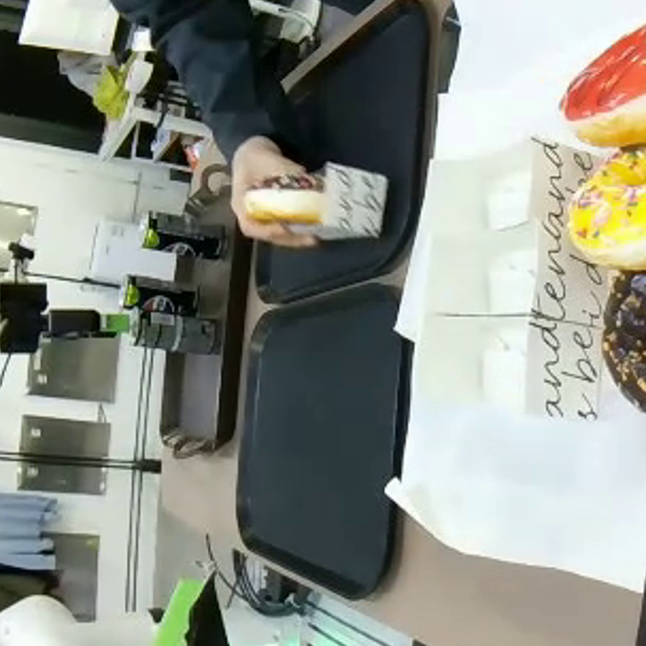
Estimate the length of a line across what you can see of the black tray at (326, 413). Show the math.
Physical size ≈ 27.0 cm
Opposite edges: (312, 580), (332, 296)
Size in pixels = √((332 − 312)² + (580 − 296)²) = 285 px
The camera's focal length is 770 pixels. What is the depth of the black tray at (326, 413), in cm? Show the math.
Depth = focal length × physical size ÷ size in pixels = 770 × 27.0 ÷ 285 = 72.9 cm
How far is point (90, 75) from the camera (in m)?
2.417
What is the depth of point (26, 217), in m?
3.294
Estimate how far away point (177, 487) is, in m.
1.103
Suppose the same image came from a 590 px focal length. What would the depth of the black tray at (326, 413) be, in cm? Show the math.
Depth = focal length × physical size ÷ size in pixels = 590 × 27.0 ÷ 285 = 55.9 cm
